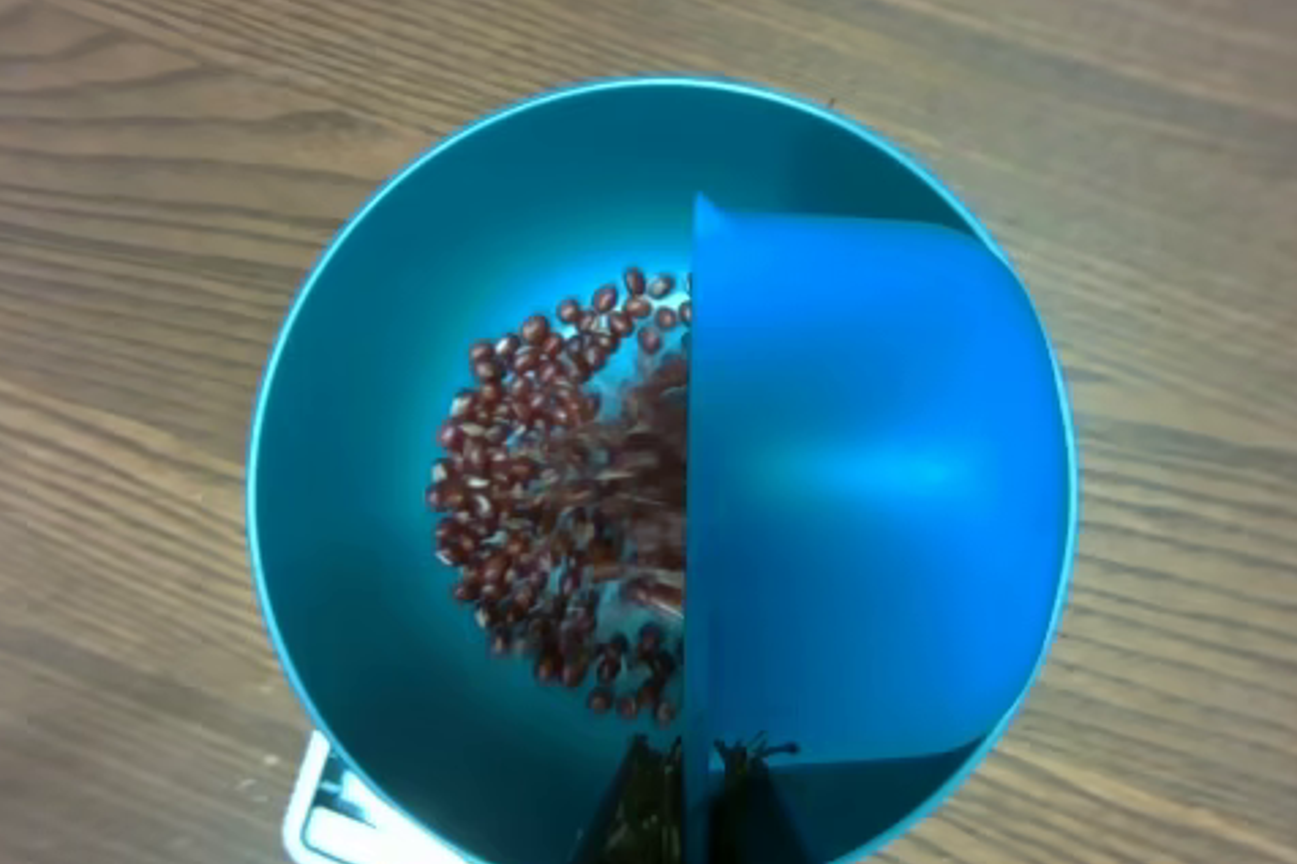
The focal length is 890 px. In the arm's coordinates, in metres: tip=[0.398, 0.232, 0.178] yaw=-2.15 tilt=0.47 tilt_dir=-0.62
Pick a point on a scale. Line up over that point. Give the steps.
Scale: at (352, 838)
Going straight down, the gripper lands at: (709, 612)
Error right in the picture ≈ -0.105 m
Error up in the picture ≈ -0.065 m
Picture right, in the arm's axes = (cos(yaw), sin(yaw)) = (cos(-2.15), sin(-2.15)) = (-0.547, -0.837)
Picture up, in the arm's axes = (-sin(yaw), cos(yaw)) = (0.837, -0.547)
Move = error right × picture right + error up × picture up = -0.105 × (-0.547, -0.837) + (-0.065) × (0.837, -0.547) = (0.003, 0.123) m
New position = tip + move = (0.398, 0.232) + (0.003, 0.123) = (0.401, 0.355) m
Length of the move = √(0.003² + 0.123²) = 0.123 m
Lined up before moving (within 0.02 m)? 0.123 ≥ 0.02, so no
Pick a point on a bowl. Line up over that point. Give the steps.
Bowl: at (551, 192)
Going straight down, the gripper lands at: (709, 612)
Error right in the picture ≈ -0.037 m
Error up in the picture ≈ 0.106 m
Picture right, in the arm's axes = (cos(yaw), sin(yaw)) = (cos(-2.15), sin(-2.15)) = (-0.547, -0.837)
Picture up, in the arm's axes = (-sin(yaw), cos(yaw)) = (0.837, -0.547)
Move = error right × picture right + error up × picture up = -0.037 × (-0.547, -0.837) + 0.106 × (0.837, -0.547) = (0.109, -0.027) m
New position = tip + move = (0.398, 0.232) + (0.109, -0.027) = (0.507, 0.205) m
Length of the move = √(0.109² + (-0.027)²) = 0.112 m
Lined up before moving (within 0.02 m)? 0.112 ≥ 0.02, so no
